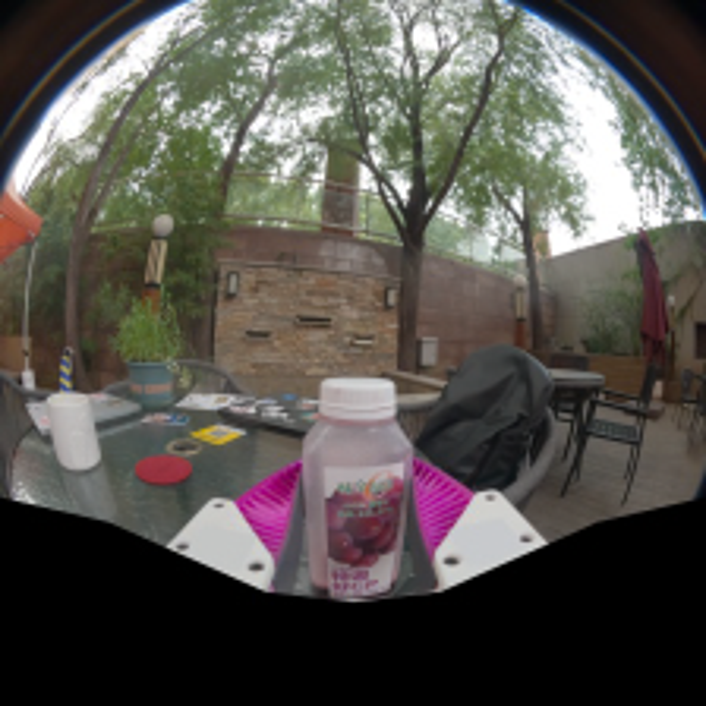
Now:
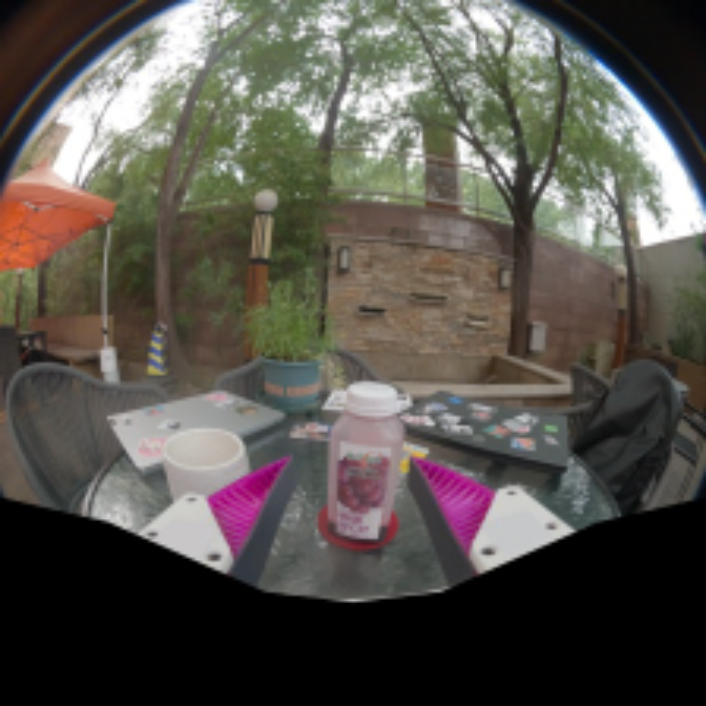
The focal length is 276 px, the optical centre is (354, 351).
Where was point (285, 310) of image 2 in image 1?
[143, 320]
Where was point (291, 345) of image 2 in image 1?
[146, 349]
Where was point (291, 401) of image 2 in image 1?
[148, 398]
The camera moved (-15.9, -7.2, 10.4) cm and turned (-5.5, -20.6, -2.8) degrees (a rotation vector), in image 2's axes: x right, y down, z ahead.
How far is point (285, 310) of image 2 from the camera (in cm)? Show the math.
In image 1: (143, 320)
Lens distortion: too large to triangulate
Estimated depth ≈ 58.5 cm
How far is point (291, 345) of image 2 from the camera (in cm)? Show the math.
In image 1: (146, 349)
Lens distortion: too large to triangulate
Estimated depth ≈ 58.1 cm
